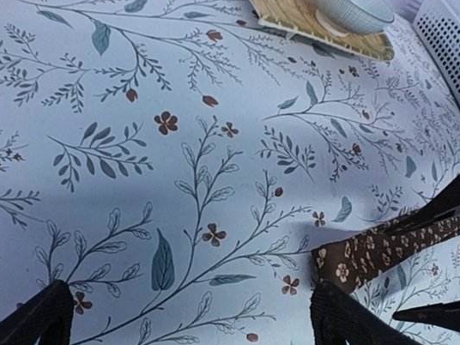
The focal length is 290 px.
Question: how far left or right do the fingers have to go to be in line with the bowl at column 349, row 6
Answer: 0.156 metres to the right

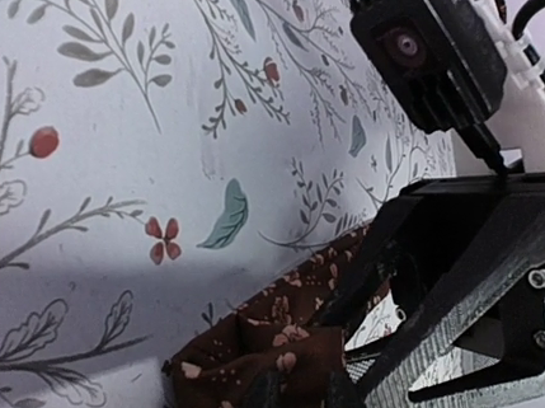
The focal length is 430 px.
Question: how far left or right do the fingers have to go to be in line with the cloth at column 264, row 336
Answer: 0.010 metres to the left

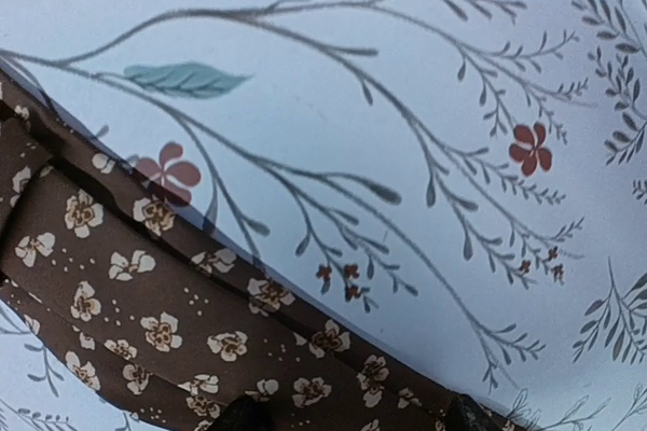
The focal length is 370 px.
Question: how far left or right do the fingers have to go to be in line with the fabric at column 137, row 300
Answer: 0.053 metres to the left

